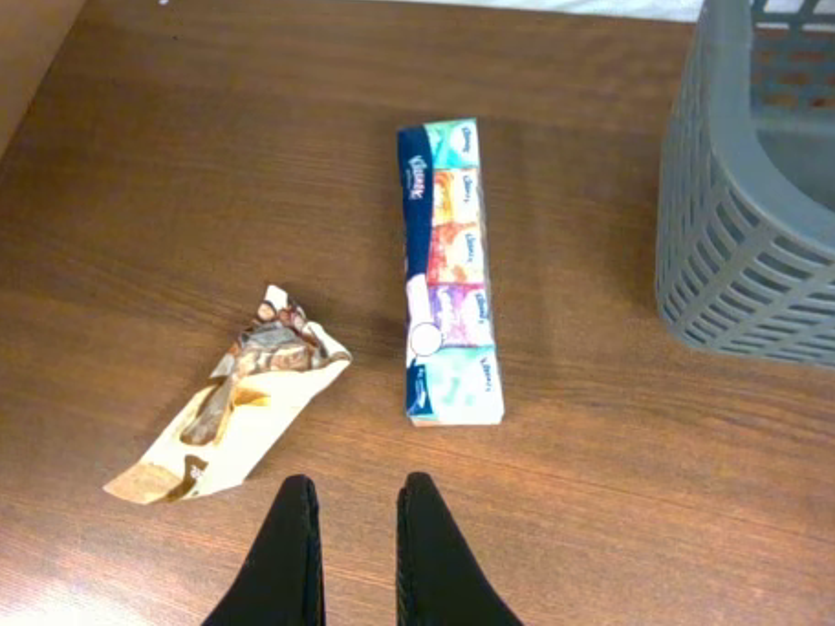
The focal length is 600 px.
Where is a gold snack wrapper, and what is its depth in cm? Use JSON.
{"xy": [284, 361], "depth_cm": 48.5}
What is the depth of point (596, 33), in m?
0.62
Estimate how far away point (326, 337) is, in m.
0.49
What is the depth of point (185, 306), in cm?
56.9
